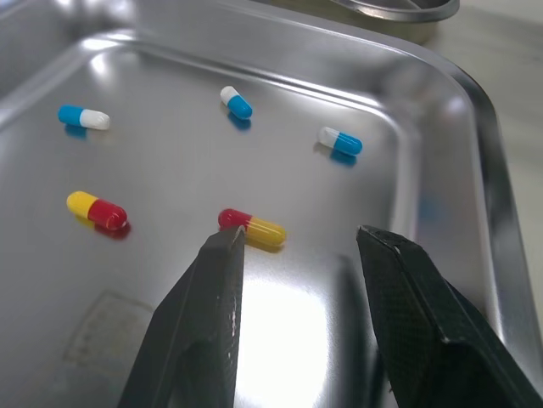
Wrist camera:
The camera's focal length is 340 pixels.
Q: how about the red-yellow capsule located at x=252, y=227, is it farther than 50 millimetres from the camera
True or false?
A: true
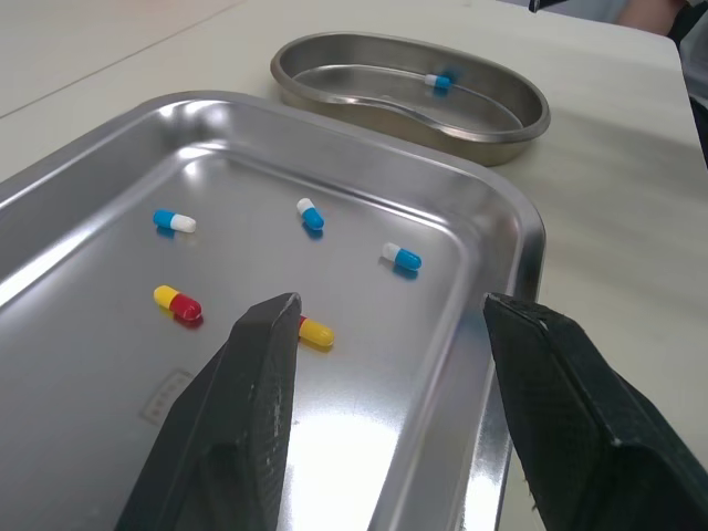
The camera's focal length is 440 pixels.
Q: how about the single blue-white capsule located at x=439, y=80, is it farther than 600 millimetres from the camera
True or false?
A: false
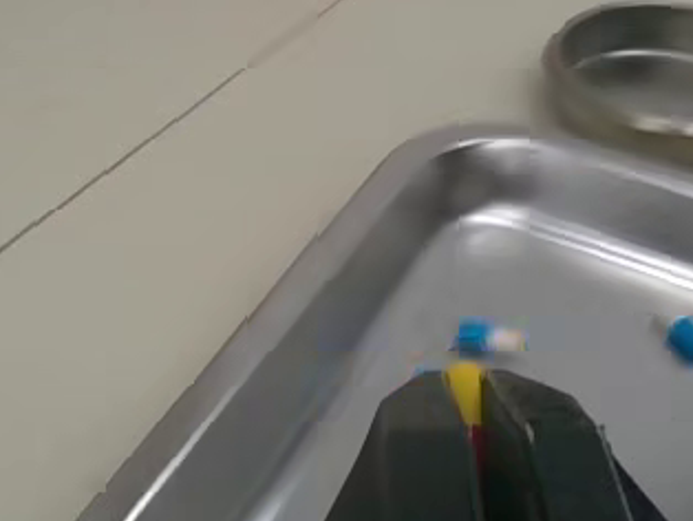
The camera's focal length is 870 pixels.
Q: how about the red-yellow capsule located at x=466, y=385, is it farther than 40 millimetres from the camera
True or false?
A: true
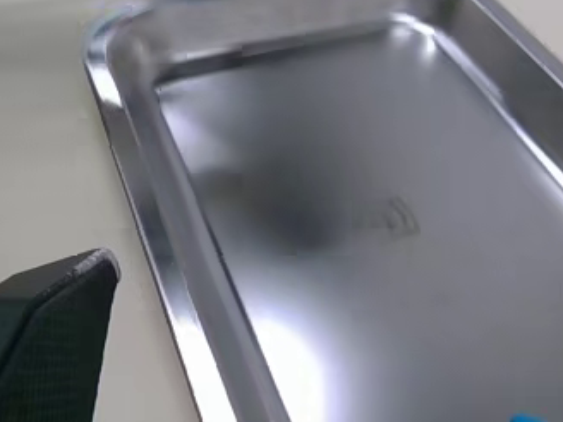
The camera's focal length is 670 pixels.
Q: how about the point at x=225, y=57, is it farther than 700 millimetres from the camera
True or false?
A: false
